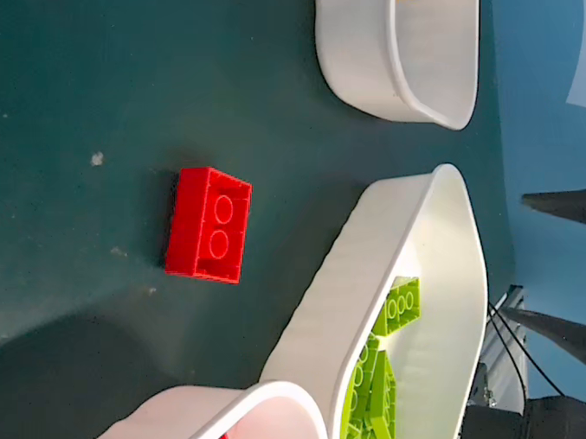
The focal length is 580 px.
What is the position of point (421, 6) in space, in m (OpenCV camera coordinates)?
(0.110, -0.169, 0.479)

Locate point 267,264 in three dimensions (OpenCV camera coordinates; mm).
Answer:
(-14, 24, 346)

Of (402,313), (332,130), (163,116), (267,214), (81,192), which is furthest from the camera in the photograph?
(402,313)

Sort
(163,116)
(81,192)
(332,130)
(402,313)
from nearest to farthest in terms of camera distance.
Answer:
(81,192) < (163,116) < (332,130) < (402,313)

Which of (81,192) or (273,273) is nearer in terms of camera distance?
(81,192)

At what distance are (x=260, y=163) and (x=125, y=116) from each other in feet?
0.308

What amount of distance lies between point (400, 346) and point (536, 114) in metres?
0.439

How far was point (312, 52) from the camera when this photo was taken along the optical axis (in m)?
0.377

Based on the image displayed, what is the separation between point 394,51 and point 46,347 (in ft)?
0.746

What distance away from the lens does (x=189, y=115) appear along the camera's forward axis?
0.291 m

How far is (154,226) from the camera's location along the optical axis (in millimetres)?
278

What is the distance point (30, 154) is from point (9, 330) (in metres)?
0.061

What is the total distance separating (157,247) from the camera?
0.917 ft

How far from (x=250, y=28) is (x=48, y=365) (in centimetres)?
19.1

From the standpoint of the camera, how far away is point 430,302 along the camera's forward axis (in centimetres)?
50.1

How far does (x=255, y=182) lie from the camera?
33.4cm

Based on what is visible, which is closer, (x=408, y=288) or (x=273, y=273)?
(x=273, y=273)

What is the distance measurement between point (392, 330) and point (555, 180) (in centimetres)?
44.8

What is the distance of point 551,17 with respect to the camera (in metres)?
0.727

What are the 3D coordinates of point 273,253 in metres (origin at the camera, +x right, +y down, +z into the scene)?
(-0.010, 0.019, 0.349)

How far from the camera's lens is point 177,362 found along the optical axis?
0.292 metres

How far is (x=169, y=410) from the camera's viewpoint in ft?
0.835

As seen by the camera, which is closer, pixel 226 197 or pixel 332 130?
pixel 226 197
